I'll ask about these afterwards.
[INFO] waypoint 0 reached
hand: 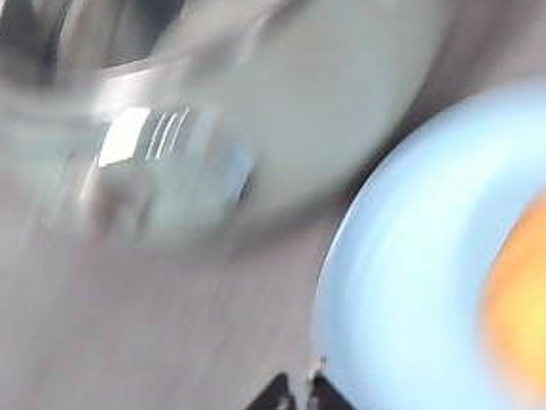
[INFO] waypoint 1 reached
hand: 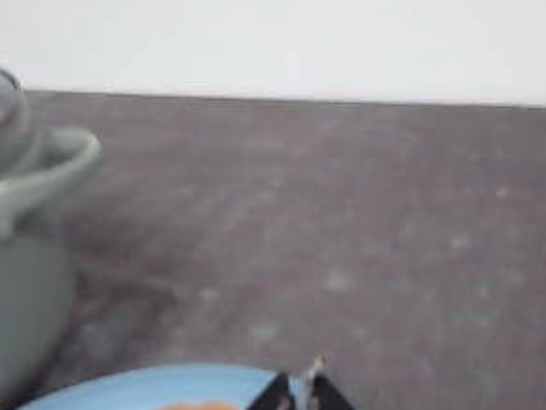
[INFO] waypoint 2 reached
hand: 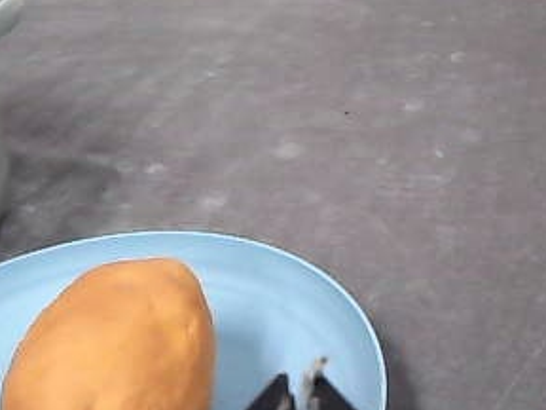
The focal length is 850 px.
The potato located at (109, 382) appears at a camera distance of 0.247m.
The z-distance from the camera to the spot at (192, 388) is 0.266m.
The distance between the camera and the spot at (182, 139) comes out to 0.514m.
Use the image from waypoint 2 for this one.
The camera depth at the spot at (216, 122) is 0.531m.
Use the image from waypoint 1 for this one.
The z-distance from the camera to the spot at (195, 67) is 0.871m.
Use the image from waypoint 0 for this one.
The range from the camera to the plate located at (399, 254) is 0.416m.
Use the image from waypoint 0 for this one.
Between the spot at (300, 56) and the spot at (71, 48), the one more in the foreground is the spot at (300, 56).
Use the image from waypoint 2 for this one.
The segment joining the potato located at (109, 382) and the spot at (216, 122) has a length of 0.302m.
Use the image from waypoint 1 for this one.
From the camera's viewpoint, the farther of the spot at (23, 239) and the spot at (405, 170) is the spot at (405, 170).
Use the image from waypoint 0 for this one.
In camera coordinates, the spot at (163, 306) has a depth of 0.453m.
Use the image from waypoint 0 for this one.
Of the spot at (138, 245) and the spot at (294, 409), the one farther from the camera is the spot at (138, 245).
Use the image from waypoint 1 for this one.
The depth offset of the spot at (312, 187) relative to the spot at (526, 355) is 0.218m.
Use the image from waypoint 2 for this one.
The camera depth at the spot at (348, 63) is 0.590m.
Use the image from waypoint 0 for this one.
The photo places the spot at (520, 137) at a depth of 0.421m.
